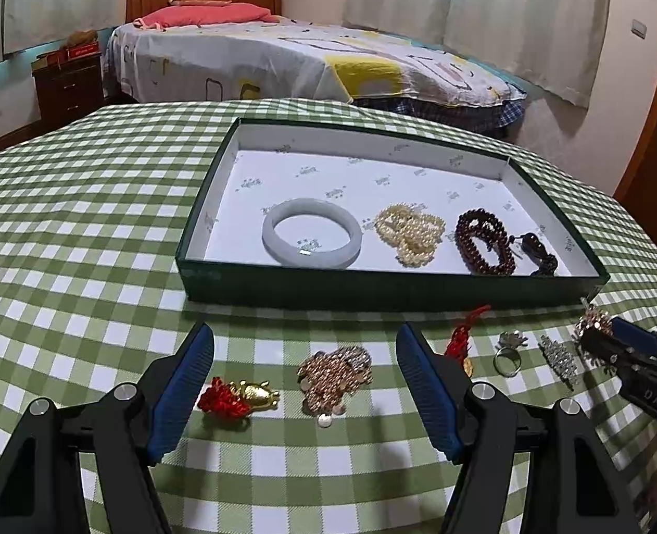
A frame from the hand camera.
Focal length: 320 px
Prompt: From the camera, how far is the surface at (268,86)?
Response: 59.5 cm

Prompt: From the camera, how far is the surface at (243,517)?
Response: 9.8 cm

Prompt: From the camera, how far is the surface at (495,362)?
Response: 17.0 cm

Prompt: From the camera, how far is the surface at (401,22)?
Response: 148.7 cm

